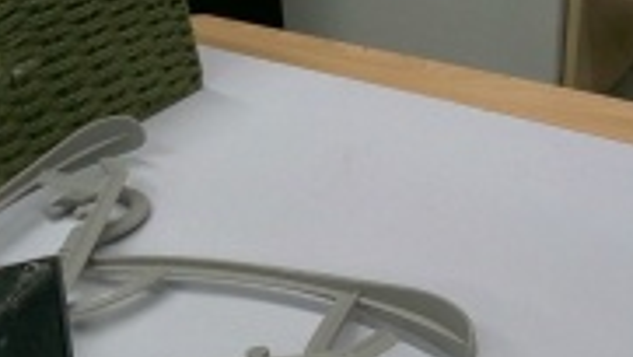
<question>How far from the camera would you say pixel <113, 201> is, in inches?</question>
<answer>17.9 inches</answer>
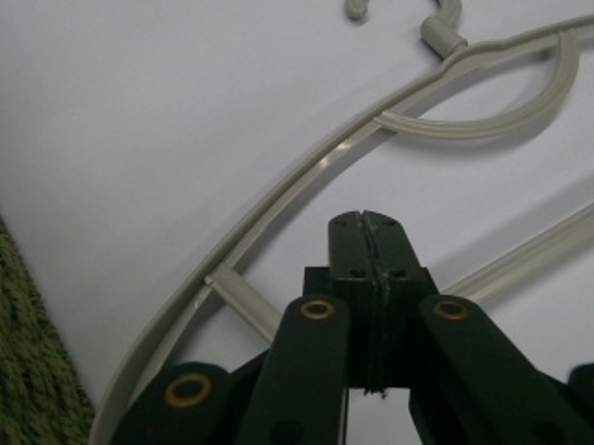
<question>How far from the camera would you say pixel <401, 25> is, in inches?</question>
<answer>8.7 inches</answer>
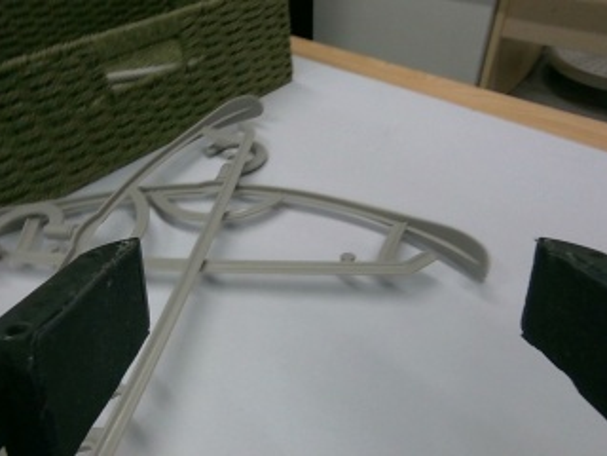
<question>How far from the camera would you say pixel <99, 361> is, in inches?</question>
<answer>2.9 inches</answer>
